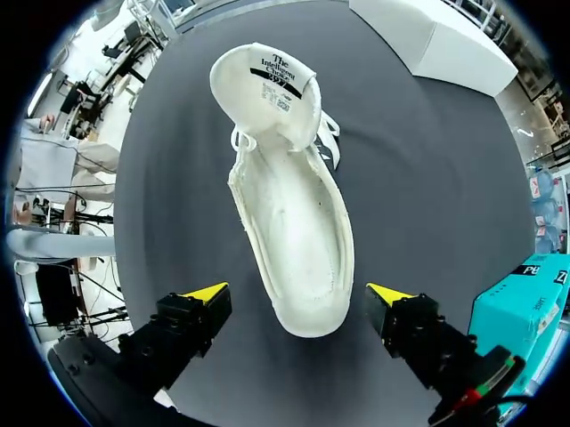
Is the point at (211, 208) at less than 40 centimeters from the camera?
yes
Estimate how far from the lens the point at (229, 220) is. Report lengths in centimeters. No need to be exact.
Somewhere near 23 centimeters.
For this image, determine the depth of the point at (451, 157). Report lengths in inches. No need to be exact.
Around 8 inches.
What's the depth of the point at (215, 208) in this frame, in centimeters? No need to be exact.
Around 23 centimeters.
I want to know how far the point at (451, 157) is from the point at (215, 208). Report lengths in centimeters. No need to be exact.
Around 36 centimeters, point to point.
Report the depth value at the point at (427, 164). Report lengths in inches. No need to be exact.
Somewhere near 8 inches.
